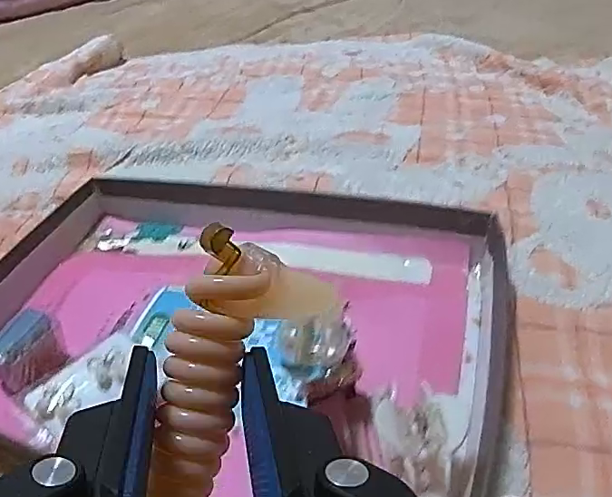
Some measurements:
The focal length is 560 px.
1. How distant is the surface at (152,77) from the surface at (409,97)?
350 mm
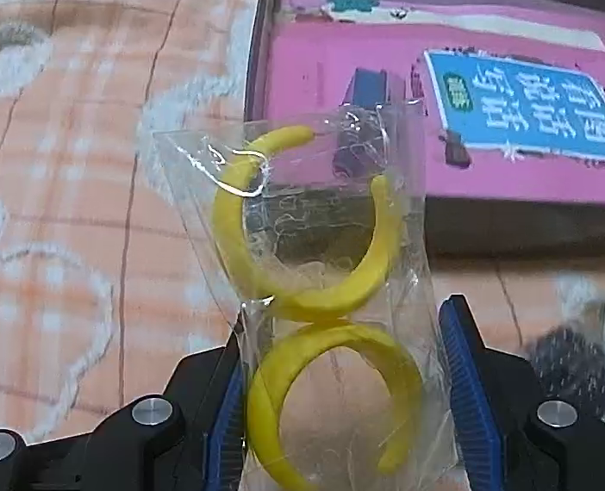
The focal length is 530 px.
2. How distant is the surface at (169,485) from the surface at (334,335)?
40 mm
